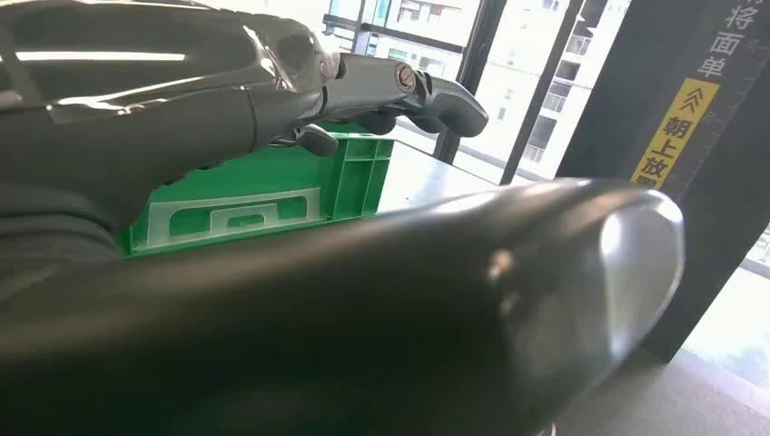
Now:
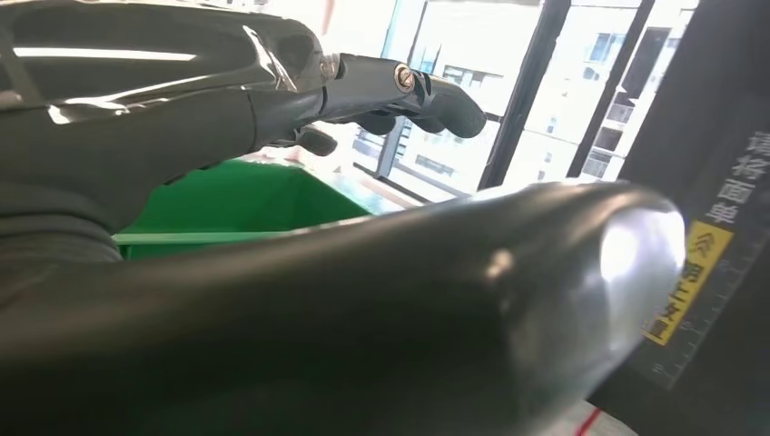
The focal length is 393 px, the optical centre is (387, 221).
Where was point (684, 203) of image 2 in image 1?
[676, 63]
